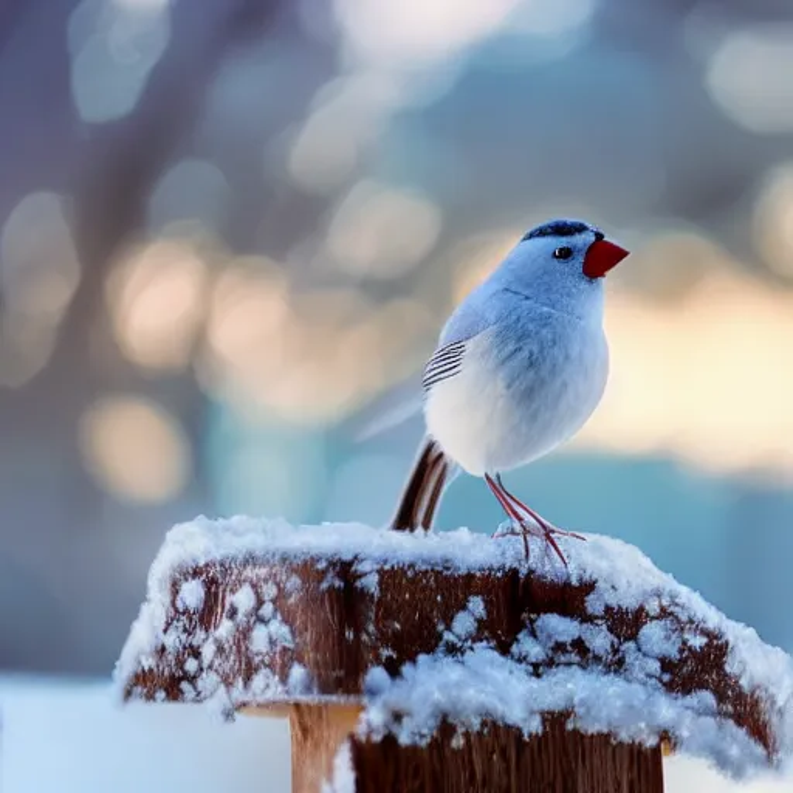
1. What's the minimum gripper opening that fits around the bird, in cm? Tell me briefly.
Just about 7.1 cm.
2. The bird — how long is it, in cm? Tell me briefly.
It comes to about 14.5 cm.
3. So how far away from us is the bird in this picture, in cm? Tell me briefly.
Somewhere near 73.8 cm.
